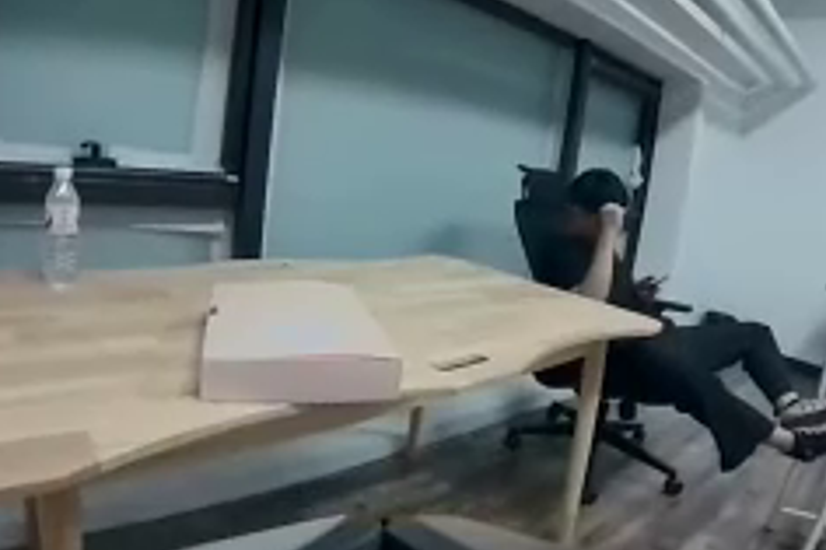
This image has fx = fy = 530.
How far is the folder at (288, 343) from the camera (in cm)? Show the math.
Actual size ≈ 23.2 cm
Opposite edges: (204, 343), (390, 343)
Size in the image = 390 - 204 = 186 px
Distance from the camera = focal length * actual size / size in the image = 530 * 23.2 / 186 = 66.1 cm
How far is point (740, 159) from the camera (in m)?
3.482
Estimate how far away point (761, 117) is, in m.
3.361
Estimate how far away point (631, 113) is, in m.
3.025
